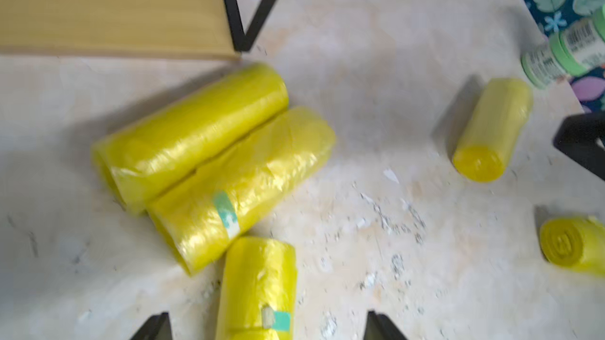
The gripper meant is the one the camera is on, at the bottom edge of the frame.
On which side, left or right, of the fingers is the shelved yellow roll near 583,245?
right

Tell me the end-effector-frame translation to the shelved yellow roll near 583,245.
right 33.3 centimetres / down 15.3 centimetres / forward 19.9 centimetres

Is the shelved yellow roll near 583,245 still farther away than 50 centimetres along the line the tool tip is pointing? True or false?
false

